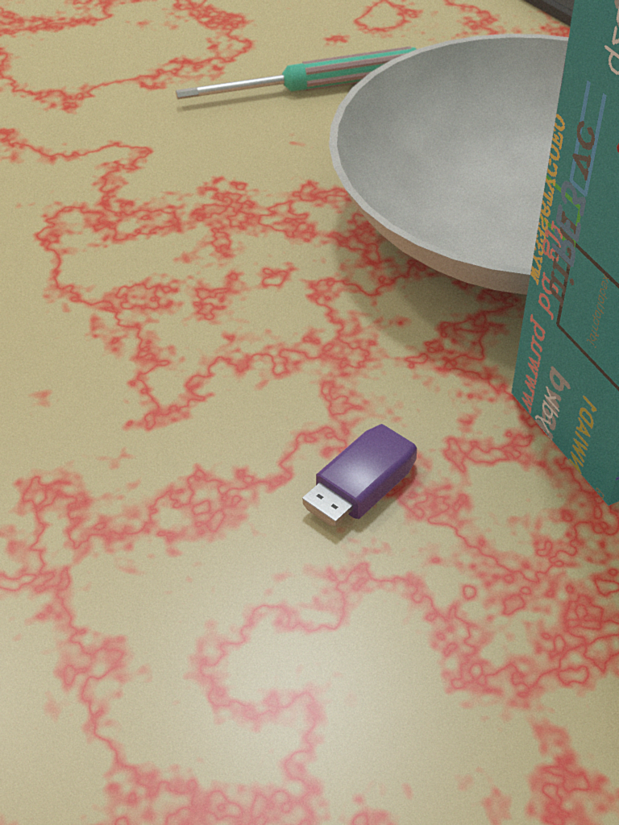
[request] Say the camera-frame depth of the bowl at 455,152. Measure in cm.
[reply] 50.6 cm.
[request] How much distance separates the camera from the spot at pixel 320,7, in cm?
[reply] 60.6 cm.
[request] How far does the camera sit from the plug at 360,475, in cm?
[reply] 37.8 cm.
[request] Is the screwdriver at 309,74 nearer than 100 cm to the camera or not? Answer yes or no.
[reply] Yes.
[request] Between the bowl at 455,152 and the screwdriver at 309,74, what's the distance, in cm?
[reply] 8.5 cm.
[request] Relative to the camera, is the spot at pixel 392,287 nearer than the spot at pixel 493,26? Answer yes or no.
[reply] Yes.
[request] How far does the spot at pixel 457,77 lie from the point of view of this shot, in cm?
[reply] 51.1 cm.
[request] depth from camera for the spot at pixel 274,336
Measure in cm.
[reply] 43.8 cm.
